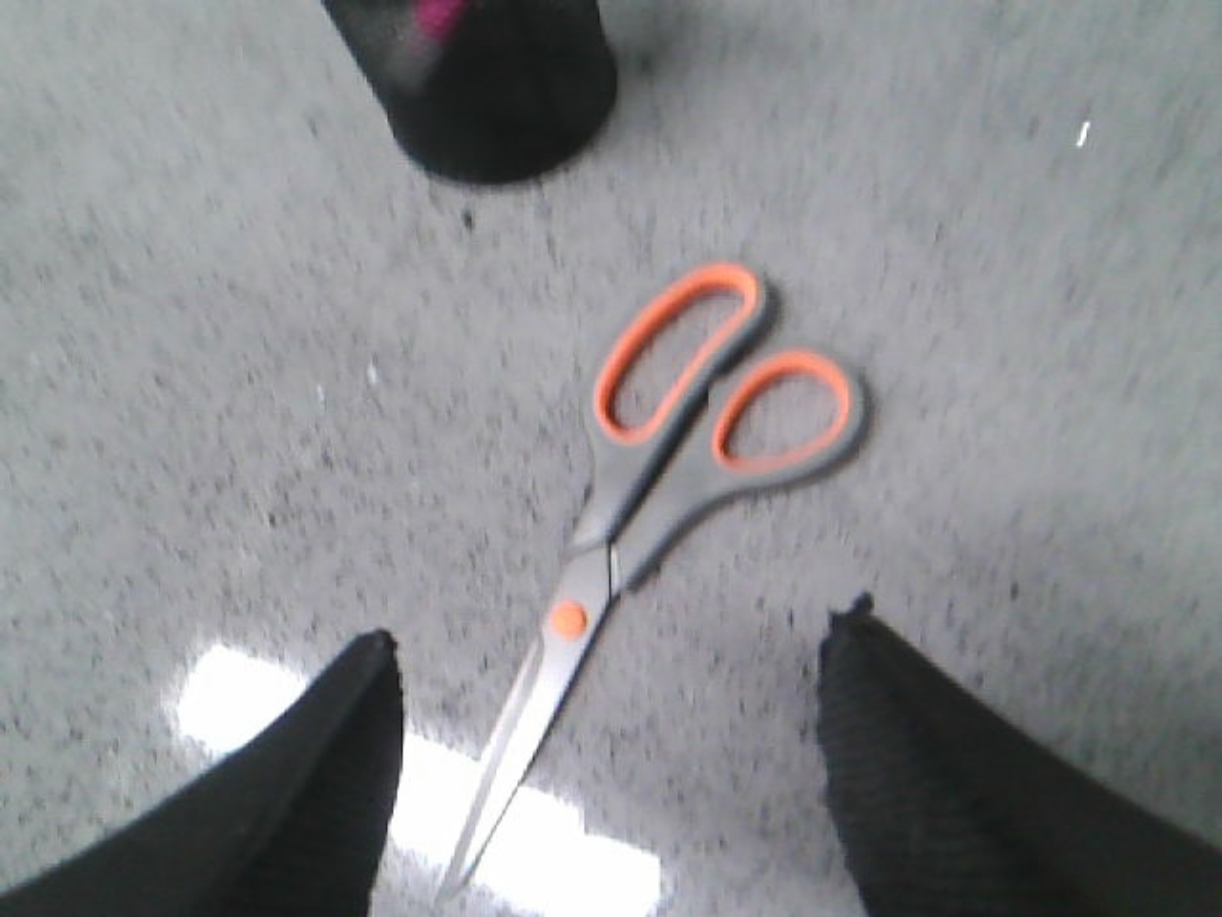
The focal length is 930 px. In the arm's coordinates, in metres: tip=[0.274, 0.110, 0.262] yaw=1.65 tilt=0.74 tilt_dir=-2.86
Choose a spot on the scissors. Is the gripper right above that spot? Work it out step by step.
Scissors: at (663, 469)
Going straight down, the gripper lands at: (720, 742)
Gap right in the image ≈ -0.011 m
Gap up in the image ≈ 0.075 m
Image right, in the arm's axes = (cos(yaw), sin(yaw)) = (cos(1.65), sin(1.65)) = (-0.079, 0.997)
Image up, in the arm's axes = (-sin(yaw), cos(yaw)) = (-0.997, -0.079)
Move = gap right × image right + gap up × image up = -0.011 × (-0.079, 0.997) + 0.075 × (-0.997, -0.079) = (-0.074, -0.017) m
Goal = tip + move = (0.274, 0.110) + (-0.074, -0.017) = (0.200, 0.093) m
Length of the move = √((-0.074)² + (-0.017)²) = 0.076 m
Lined up (within 0.02 m)? 0.076 ≥ 0.02, so no
